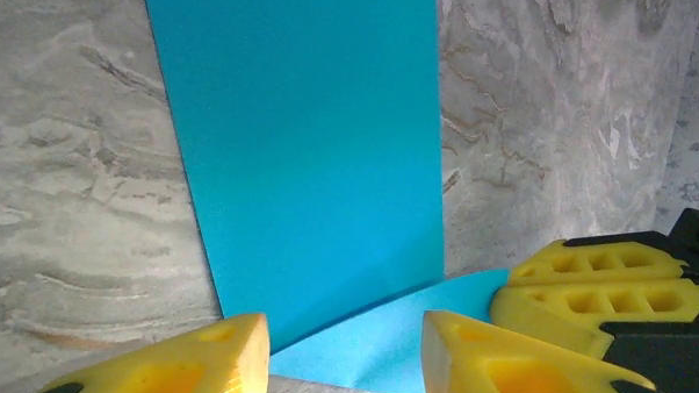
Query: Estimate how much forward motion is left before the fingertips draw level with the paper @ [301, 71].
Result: Close to 0.054 metres.
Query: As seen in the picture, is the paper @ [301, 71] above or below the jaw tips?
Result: The paper @ [301, 71] appears above the jaw tips in the picture.
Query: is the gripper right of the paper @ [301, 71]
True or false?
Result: true
